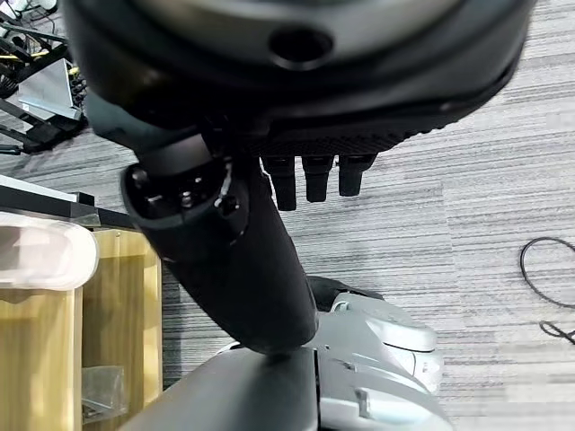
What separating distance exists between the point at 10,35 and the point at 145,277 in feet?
2.92

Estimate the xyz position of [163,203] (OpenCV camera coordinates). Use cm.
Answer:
(-2.9, -0.5, 6.4)

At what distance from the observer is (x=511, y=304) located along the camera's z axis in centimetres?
50.0

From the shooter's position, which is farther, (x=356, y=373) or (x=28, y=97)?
(x=28, y=97)

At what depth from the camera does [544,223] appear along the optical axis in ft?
1.65

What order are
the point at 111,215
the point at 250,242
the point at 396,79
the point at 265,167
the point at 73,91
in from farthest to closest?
1. the point at 73,91
2. the point at 111,215
3. the point at 265,167
4. the point at 250,242
5. the point at 396,79

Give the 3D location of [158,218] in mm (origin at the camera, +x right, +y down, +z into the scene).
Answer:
(-28, -1, 61)

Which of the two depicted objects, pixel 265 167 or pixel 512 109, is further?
pixel 512 109

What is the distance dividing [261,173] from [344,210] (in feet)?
1.73

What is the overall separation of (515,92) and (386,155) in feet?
0.89

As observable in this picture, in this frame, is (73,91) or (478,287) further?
(73,91)

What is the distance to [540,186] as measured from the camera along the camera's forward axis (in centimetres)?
51.1

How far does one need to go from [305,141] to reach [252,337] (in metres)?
0.07

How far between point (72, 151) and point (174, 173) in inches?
36.34

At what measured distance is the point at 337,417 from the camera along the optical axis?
0.329ft

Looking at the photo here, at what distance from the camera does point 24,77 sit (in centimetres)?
77.3

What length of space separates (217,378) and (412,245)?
527 mm

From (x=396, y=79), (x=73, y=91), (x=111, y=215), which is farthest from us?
(x=73, y=91)

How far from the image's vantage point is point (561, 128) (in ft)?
1.69

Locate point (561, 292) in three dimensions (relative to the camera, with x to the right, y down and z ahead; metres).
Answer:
(0.498, 0.122, 0.485)

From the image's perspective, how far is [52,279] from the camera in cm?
35.0

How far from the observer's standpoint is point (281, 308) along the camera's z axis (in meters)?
0.09

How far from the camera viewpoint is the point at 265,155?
0.243 feet
